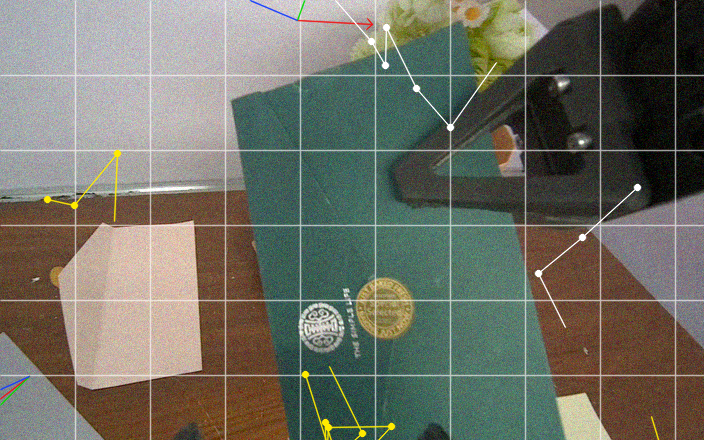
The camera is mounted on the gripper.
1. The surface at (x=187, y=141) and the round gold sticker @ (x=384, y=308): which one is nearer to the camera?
The round gold sticker @ (x=384, y=308).
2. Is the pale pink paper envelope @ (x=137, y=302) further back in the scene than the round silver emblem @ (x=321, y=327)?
Yes.
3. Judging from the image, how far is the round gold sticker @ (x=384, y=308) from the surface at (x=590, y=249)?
Approx. 26.7in.
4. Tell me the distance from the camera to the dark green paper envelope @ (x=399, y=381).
Approx. 5.9in.
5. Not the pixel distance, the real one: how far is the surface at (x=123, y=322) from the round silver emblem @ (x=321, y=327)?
Approx. 13.1in.
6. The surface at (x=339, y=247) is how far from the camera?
Approx. 6.0in.
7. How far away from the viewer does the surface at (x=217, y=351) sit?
Approx. 14.6in.
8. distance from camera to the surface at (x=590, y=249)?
Approx. 27.0in.
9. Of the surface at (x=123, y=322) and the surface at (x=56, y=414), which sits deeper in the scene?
The surface at (x=123, y=322).
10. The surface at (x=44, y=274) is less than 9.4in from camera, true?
No.
